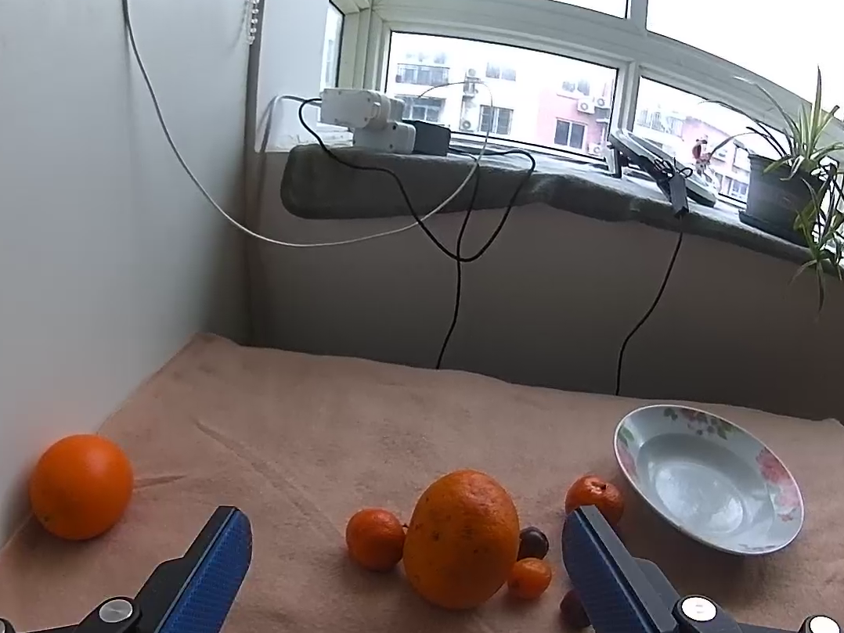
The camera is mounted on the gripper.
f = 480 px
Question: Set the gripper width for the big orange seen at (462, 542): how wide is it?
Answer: about 5.7 cm

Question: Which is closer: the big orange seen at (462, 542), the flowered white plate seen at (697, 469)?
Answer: the big orange

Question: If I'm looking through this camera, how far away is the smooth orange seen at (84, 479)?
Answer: about 24.2 cm

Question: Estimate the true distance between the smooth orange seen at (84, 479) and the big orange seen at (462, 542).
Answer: about 22.5 cm

